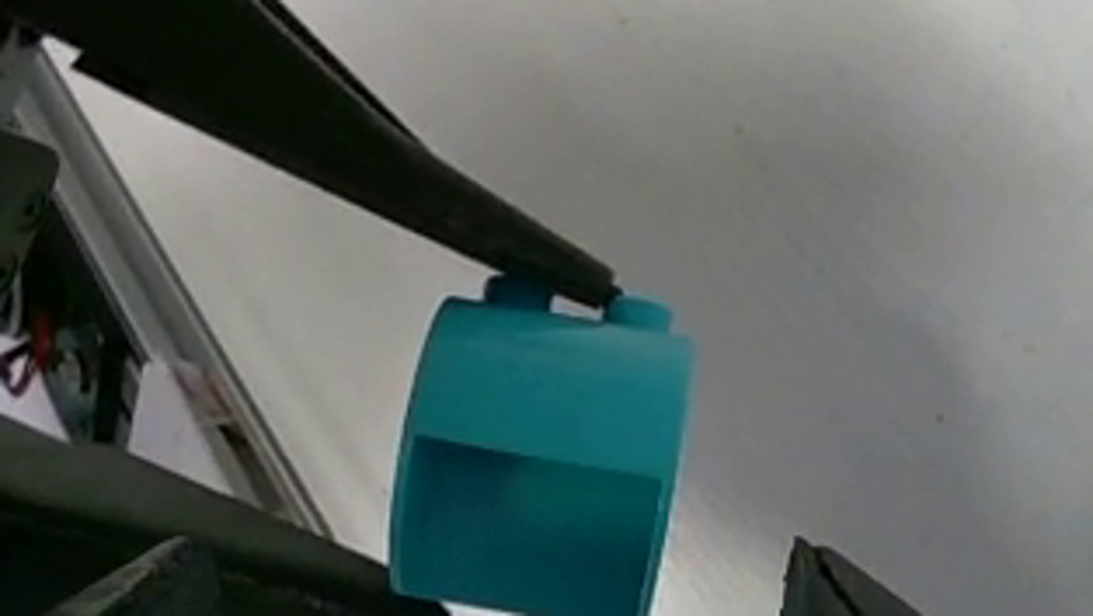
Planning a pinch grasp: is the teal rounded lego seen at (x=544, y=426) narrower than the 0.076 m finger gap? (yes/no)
Yes
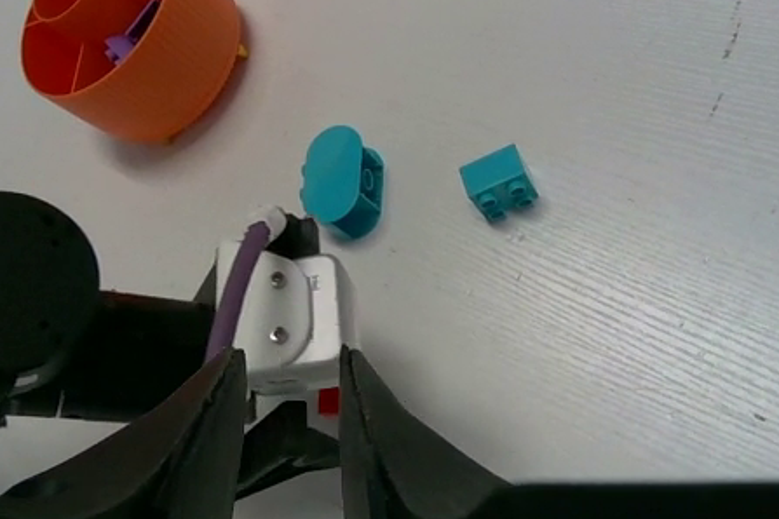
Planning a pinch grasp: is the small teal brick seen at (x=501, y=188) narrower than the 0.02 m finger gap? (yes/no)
No
